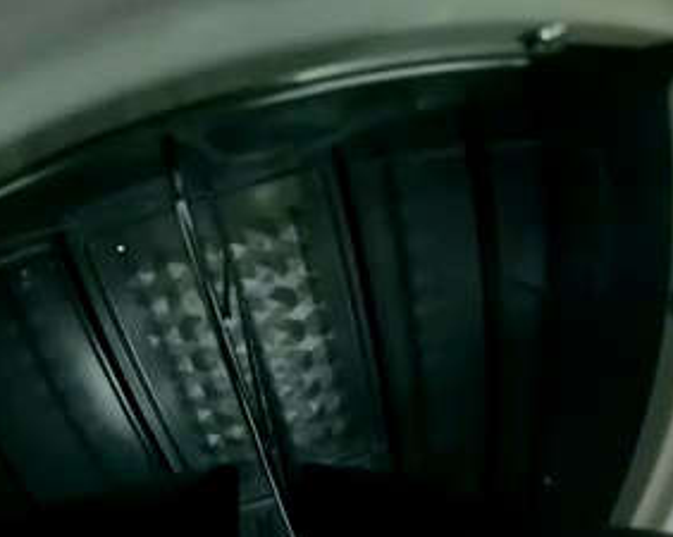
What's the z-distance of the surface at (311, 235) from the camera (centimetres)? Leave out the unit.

27.4

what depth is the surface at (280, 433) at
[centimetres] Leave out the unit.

31.7

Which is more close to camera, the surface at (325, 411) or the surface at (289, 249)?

surface at (289, 249)

